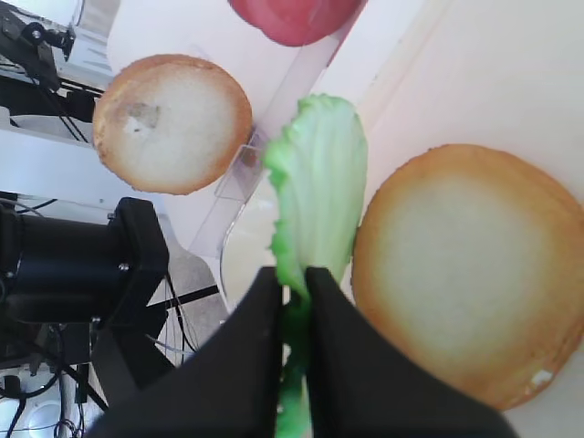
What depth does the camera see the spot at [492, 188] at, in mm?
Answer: It's about 167 mm away.
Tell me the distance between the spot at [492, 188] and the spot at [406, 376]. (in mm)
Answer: roughly 118 mm
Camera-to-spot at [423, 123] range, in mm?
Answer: That's 216 mm.
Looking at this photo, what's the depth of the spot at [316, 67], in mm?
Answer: Roughly 264 mm.
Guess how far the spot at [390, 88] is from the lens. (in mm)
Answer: Close to 235 mm.
